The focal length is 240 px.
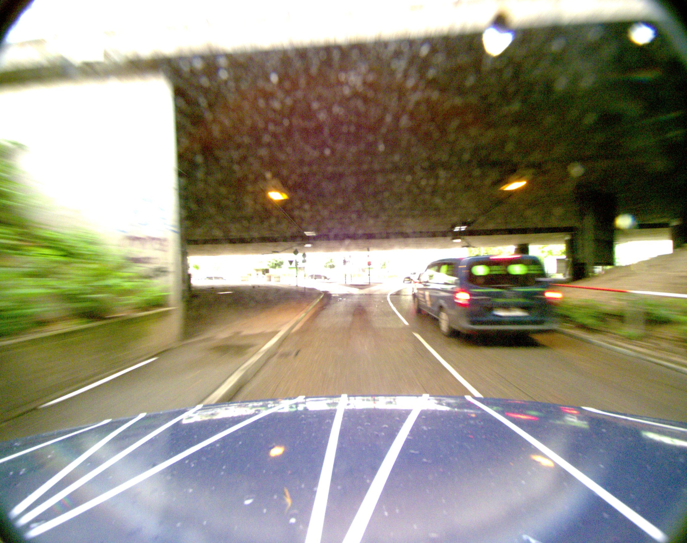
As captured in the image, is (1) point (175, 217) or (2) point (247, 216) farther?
(2) point (247, 216)

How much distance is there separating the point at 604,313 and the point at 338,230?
12787 millimetres

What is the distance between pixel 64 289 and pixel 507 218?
54.7 feet

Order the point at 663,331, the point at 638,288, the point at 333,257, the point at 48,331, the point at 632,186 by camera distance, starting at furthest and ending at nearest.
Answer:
the point at 333,257 → the point at 632,186 → the point at 638,288 → the point at 663,331 → the point at 48,331

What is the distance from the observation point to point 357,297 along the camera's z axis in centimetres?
1545

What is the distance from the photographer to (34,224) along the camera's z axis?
477 centimetres

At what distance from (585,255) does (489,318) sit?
23.8 feet

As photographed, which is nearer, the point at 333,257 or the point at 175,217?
the point at 175,217

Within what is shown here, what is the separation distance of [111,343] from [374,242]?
69.2 feet

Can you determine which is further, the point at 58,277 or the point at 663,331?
the point at 663,331

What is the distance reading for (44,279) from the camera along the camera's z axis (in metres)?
3.79

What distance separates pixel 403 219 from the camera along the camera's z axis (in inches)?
506

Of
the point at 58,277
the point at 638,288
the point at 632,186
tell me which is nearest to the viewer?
the point at 58,277

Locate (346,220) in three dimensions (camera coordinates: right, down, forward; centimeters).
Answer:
(8, -288, 1293)

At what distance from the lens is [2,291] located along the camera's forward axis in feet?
8.00

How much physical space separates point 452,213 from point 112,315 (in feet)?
40.6

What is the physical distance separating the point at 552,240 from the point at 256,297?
99.8 feet

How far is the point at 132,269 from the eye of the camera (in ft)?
15.5

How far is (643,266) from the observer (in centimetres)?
738

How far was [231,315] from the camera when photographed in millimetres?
9258

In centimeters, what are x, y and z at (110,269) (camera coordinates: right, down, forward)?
(-374, -7, 385)

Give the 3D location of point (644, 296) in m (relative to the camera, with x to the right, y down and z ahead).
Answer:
(6.60, 0.48, 5.31)

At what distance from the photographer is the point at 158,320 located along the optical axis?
4366 mm
